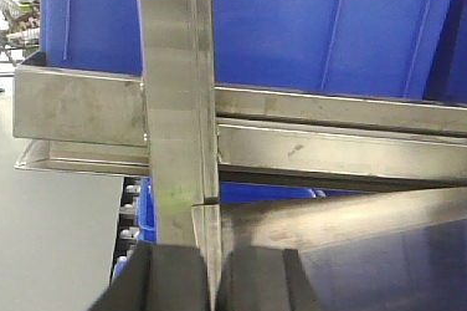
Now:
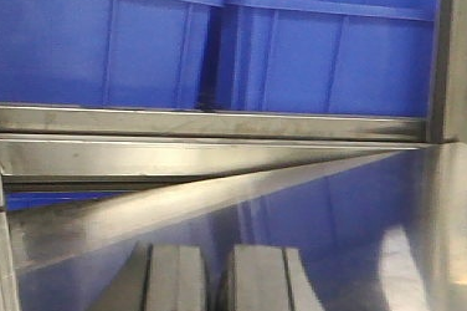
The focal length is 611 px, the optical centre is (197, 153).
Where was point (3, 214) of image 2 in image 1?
[216, 207]
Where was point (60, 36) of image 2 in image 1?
[281, 11]
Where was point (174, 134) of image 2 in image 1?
[409, 130]
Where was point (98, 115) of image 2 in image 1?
[324, 102]
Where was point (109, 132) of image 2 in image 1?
[335, 122]
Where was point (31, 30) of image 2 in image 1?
[252, 4]
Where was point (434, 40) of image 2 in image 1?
out of view
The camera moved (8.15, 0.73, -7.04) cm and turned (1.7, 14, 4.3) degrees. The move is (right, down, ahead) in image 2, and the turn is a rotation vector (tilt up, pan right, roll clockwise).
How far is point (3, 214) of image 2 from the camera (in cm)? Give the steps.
Same point in image 1: (216, 207)
Lens distortion: small
Without the rotation = (216, 207) rotated by (-1.7, -14, -4.3) degrees = (70, 231)
Shift in x = 70 - 3 = 67 px
Pixels from centre = 70 - 197 = -127 px
Depth = (focal length * move right - pixels from centre * move ahead) / shift = (611 * 8.15 - (-127) * (-7.04)) / 67 = (4979.65 - 894.08) / 67 = 4085.57 / 67 = 61.0 cm
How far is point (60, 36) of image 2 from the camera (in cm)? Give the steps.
Same point in image 1: (281, 11)
Lens distortion: small
Without the rotation = (281, 11) rotated by (-1.7, -14, -4.3) degrees = (121, 30)
Shift in x = 121 - 60 = 61 px
Pixels from centre = 121 - 197 = -76 px
Depth = (focal length * move right - pixels from centre * move ahead) / shift = (611 * 8.15 - (-76) * (-7.04)) / 61 = (4979.65 - 535.04) / 61 = 4444.61 / 61 = 72.9 cm
